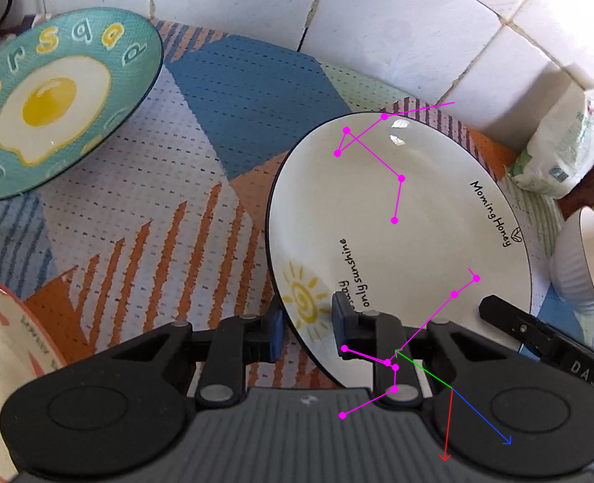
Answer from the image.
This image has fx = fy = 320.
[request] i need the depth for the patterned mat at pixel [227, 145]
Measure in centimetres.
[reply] About 20.5 centimeters
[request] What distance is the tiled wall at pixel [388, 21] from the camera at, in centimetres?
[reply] About 21.3 centimeters
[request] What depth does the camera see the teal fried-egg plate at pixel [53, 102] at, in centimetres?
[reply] About 17.4 centimeters
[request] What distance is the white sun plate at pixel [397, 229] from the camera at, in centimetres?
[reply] About 19.3 centimeters
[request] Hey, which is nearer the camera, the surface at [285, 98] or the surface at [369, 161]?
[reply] The surface at [369, 161]
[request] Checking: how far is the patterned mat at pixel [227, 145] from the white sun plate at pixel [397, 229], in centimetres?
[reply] About 12.6 centimeters
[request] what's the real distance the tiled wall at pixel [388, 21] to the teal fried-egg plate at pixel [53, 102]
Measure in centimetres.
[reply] About 28.4 centimeters
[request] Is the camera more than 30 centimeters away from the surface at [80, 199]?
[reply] No
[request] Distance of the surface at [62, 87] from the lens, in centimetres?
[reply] About 18.0 centimeters
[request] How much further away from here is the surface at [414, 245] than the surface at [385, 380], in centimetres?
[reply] About 12.9 centimeters
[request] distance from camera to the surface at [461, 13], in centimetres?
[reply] About 18.4 centimeters
